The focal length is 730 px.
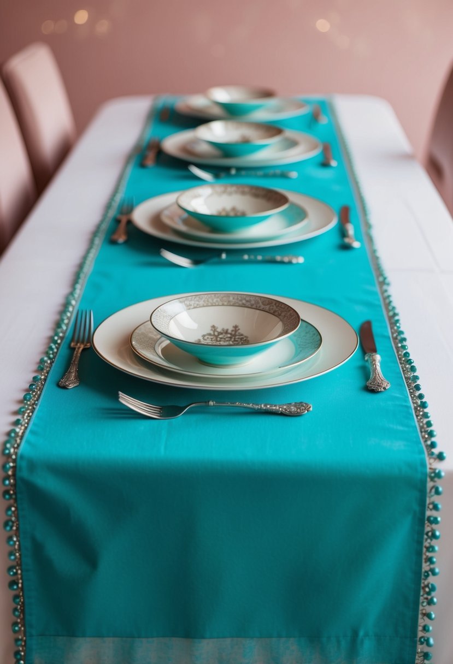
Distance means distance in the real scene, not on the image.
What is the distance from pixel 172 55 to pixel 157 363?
9.21 feet

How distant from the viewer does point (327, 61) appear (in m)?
3.21

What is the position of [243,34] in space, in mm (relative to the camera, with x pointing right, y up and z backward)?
(73, 1284, -3164)

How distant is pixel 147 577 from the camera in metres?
0.66

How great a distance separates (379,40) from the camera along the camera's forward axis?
10.4 feet

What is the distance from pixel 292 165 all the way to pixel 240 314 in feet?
2.82

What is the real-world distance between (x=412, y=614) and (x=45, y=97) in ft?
6.30

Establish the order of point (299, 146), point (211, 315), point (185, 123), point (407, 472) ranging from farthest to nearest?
1. point (185, 123)
2. point (299, 146)
3. point (211, 315)
4. point (407, 472)

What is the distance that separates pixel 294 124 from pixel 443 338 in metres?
1.21

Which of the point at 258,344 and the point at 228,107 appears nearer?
the point at 258,344

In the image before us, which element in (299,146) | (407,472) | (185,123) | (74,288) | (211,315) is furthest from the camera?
(185,123)

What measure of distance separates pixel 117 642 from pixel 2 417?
237mm

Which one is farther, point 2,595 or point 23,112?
point 23,112

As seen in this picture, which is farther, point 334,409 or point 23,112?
point 23,112

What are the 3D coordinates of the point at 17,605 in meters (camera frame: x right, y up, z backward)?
(-0.19, -0.25, -0.68)

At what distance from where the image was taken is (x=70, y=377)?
2.49 ft

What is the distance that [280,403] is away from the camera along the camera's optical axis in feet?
2.34

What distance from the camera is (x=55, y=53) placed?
3225mm

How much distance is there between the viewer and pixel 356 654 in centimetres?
66

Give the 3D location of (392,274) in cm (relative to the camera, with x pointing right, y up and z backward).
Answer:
(24, 8, -104)

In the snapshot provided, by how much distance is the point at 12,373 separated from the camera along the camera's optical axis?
79 centimetres

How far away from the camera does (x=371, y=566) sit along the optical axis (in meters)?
0.65

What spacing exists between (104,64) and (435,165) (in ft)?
5.80
